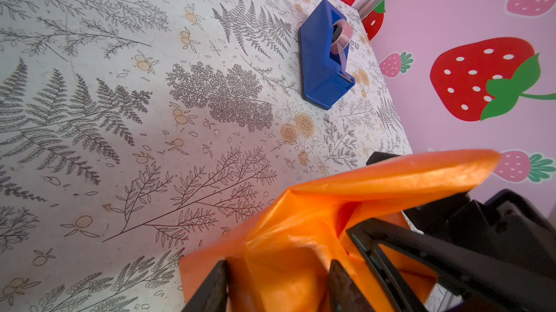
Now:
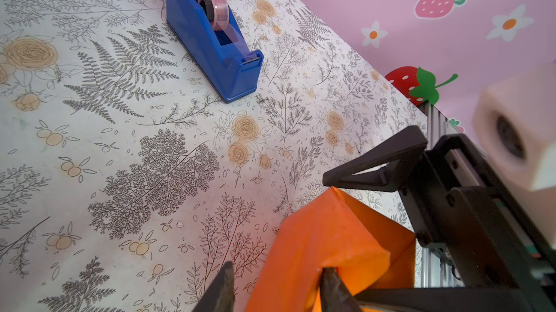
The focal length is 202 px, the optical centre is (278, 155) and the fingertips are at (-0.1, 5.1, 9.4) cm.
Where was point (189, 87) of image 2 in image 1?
[286, 68]
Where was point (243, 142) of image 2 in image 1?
[297, 131]
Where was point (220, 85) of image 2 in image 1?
[308, 83]
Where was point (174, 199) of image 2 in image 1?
[226, 114]
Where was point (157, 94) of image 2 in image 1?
[264, 53]
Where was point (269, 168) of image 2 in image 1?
[303, 166]
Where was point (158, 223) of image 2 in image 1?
[204, 116]
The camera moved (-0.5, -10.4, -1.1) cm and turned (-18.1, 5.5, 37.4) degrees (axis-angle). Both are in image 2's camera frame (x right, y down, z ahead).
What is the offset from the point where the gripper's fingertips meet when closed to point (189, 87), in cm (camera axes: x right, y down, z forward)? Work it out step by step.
Match in image 1: (286, 68)
Lens distortion: small
With the camera's turn undone = (286, 68) rotated by (18.1, -5.5, -37.4) degrees = (177, 4)
Disparity in y = 4 - 87 = -83 px
Pixels from centre = 4 - 155 = -151 px
Depth = (focal length × move down - pixels from centre × move ahead) / disparity = (202 × (-10.4) - (-151) × (-1.1)) / (-83) = (-2100.8 - 166.1) / (-83) = -2266.9 / (-83) = 27.3 cm
Right of the camera ≈ -12.1 cm
Down from the camera ≈ -8.7 cm
Offset = (right, down, depth) - fingertips = (-12.1, -8.7, 27.3) - (-0.1, 5.1, 9.4) = (-12.0, -13.8, 17.9) cm
If I closed now, would that point be between the fingertips? no
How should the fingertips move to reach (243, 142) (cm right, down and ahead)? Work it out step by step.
Match in image 1: (297, 131)
Lens distortion: small
With the camera's turn undone = (297, 131) rotated by (18.1, -5.5, -37.4) degrees = (238, 65)
Disparity in y = 65 - 142 = -77 px
Pixels from centre = 65 - 155 = -90 px
Depth = (focal length × move down - pixels from centre × move ahead) / disparity = (202 × (-10.4) - (-90) × (-1.1)) / (-77) = (-2100.8 - 99) / (-77) = -2199.8 / (-77) = 28.6 cm
Right of the camera = (x - centre x) × depth / focal length = (243 - 278) × 28.6 / 202 = -5.0 cm
Down from the camera = (y - centre y) × depth / focal length = (142 - 155) × 28.6 / 202 = -1.8 cm
Offset = (right, down, depth) - fingertips = (-5.0, -1.8, 28.6) - (-0.1, 5.1, 9.4) = (-4.9, -6.9, 19.2) cm
If I closed now, would that point be between the fingertips? no
